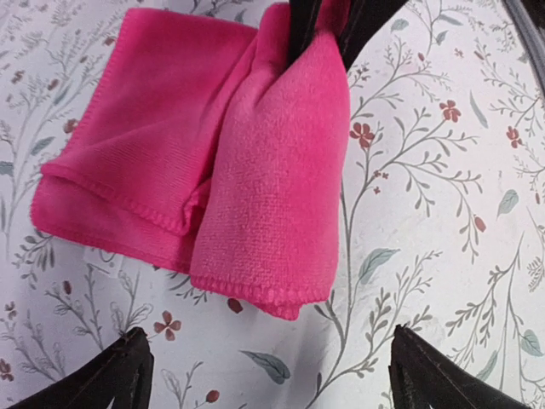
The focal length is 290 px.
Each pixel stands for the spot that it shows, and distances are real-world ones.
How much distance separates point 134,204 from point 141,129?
0.126 ft

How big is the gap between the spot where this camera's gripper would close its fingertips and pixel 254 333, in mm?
38

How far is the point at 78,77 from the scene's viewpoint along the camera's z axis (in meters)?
0.170

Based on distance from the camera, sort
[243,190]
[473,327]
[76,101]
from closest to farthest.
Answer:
[243,190] → [473,327] → [76,101]

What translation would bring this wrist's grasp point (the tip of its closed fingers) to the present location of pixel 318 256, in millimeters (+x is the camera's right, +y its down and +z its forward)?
(16, -33, 1)

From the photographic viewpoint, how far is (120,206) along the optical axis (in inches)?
4.97

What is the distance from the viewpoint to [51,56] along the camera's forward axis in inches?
7.00

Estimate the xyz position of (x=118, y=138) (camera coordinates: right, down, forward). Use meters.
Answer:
(-0.075, -0.031, 0.129)

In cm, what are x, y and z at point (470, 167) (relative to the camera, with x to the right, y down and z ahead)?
(12.7, -2.1, 15.4)

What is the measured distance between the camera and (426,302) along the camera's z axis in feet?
0.435

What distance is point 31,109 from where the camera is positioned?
16.3 centimetres

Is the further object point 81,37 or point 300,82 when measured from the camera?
point 81,37

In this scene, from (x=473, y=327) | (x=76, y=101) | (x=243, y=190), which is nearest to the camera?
(x=243, y=190)

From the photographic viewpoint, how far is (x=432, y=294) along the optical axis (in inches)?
5.26

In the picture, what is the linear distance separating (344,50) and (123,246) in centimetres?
13.7

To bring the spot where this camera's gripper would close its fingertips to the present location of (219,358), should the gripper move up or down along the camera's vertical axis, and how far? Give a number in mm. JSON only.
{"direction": "down", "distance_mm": 25}

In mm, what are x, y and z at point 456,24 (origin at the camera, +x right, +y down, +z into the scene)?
(169, -160, 194)

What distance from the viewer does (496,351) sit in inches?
4.82

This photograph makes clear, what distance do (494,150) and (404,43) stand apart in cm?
10.2

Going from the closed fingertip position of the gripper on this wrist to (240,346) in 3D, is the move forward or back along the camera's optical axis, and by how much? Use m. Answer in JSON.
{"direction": "forward", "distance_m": 0.033}

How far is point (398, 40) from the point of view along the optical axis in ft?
0.595

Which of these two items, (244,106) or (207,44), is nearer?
(244,106)

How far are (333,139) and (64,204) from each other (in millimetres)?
137

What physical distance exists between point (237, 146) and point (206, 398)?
0.120m

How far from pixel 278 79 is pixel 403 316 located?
0.127 meters

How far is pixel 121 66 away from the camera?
154mm

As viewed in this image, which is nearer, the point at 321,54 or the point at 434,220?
the point at 321,54
